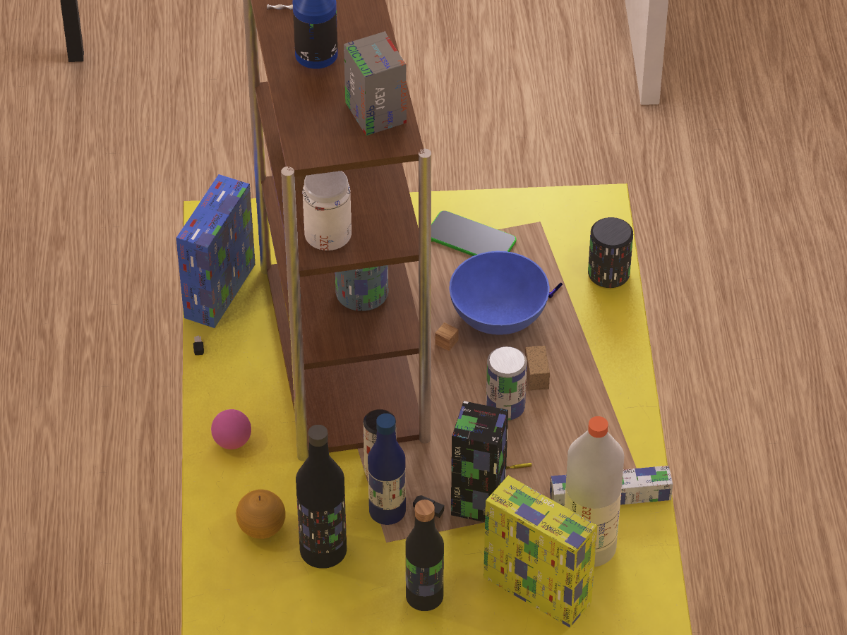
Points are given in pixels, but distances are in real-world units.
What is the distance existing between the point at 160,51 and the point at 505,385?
72.74 inches

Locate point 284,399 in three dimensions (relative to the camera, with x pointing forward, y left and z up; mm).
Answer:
(4646, 234, -139)

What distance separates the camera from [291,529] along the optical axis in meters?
4.47

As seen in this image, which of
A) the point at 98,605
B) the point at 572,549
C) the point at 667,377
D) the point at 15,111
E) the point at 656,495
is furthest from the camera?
the point at 15,111

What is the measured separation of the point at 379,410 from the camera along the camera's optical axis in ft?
14.62

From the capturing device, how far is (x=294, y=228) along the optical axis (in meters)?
4.14

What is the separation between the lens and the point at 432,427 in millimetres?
4606

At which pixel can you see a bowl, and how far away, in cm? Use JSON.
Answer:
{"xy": [499, 291], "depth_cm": 479.8}

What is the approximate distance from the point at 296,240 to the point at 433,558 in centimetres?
53.9

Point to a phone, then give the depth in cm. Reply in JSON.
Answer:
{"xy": [469, 235], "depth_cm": 488.5}

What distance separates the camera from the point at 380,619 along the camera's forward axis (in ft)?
14.27

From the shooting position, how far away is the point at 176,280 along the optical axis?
222.01 inches

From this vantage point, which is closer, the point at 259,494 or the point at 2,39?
the point at 259,494

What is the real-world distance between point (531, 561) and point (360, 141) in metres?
0.72

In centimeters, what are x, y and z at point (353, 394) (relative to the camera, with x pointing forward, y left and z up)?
(463.5, 11.8, -13.0)

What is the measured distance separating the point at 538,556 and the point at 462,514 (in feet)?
0.81

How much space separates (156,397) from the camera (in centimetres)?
543.3

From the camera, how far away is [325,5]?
13.522 feet

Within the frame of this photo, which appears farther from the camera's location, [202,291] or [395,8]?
[395,8]
